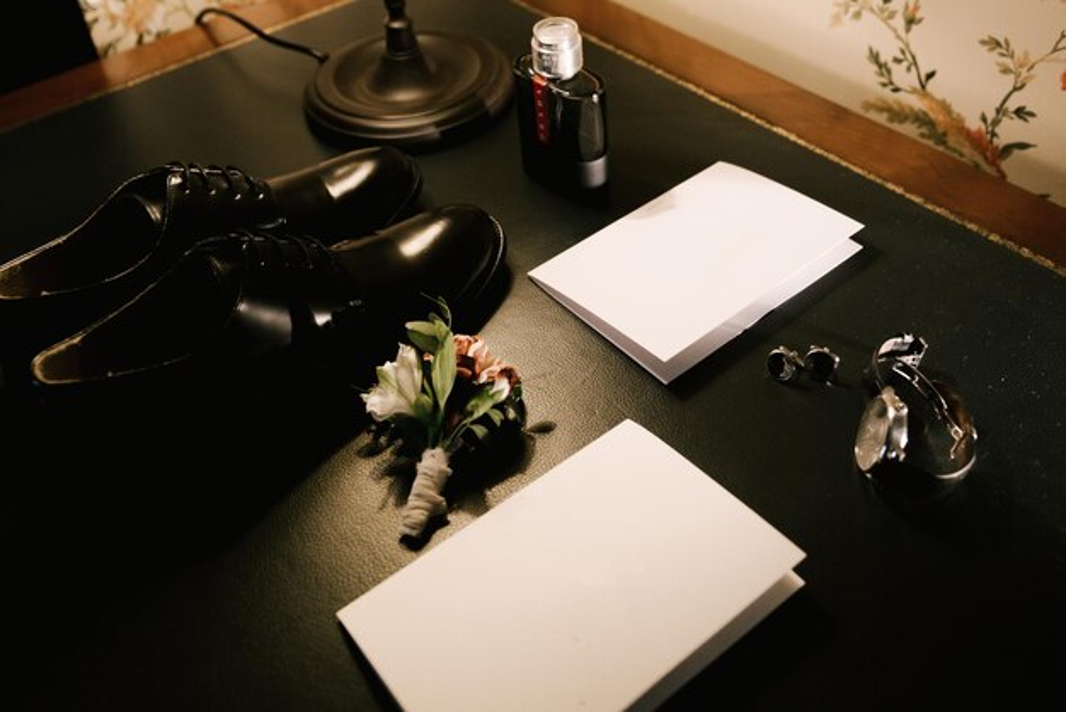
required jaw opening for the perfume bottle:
2.1 inches
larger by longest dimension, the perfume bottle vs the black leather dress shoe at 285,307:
the black leather dress shoe
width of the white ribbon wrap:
0.8 inches
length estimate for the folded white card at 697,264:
6.9 inches
